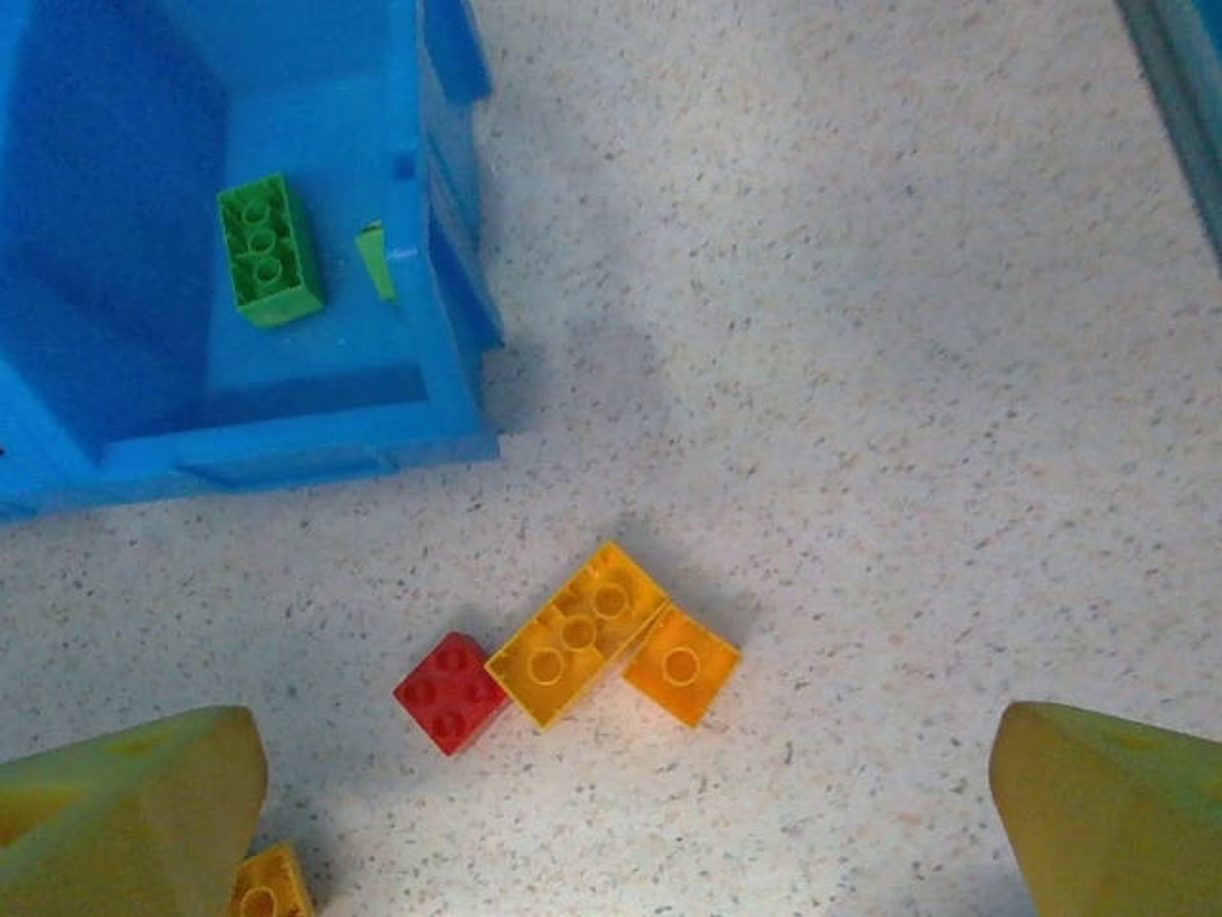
If the hand sits mid-frame, which side of it, left or right, has less room to spare because of the green brick at <273, 268>?
=> left
Would the claim 'the green brick at <273, 268> sits to the left of the yellow lego at <680, 667> from the camera's view' be a mistake?
=> no
Would shifting the yellow lego at <680, 667> a little to the left in the picture bring it closer to the small red lego at <447, 692> there?
=> yes
